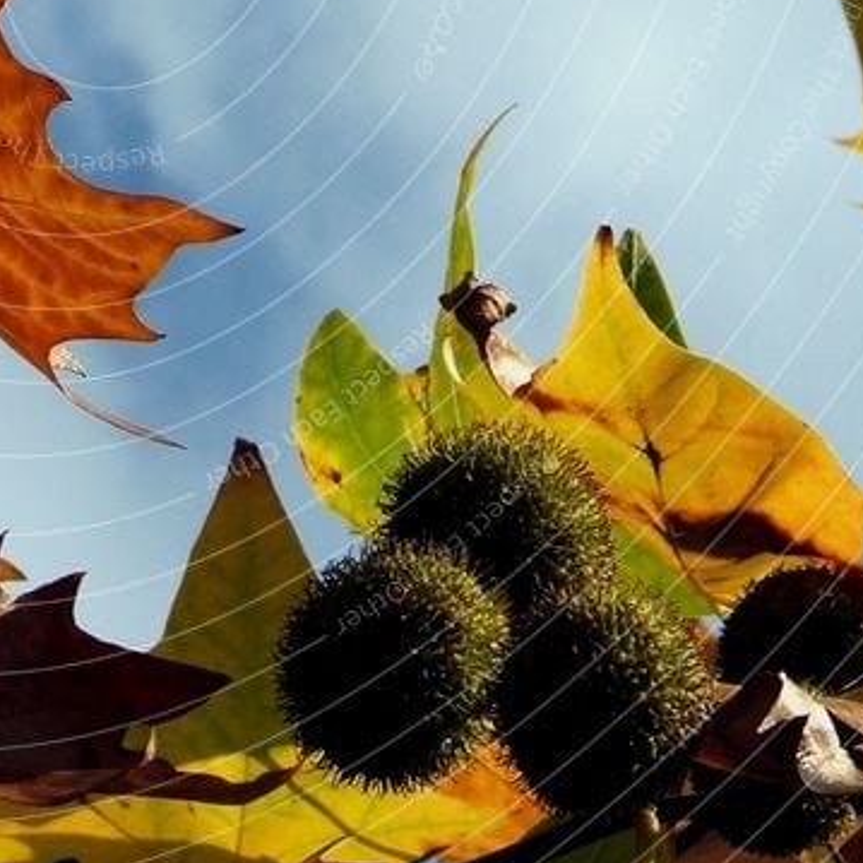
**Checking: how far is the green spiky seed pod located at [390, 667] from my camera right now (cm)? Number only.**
40.0

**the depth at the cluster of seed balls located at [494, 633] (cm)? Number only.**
40.0

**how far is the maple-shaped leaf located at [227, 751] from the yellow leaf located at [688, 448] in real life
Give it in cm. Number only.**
7.6

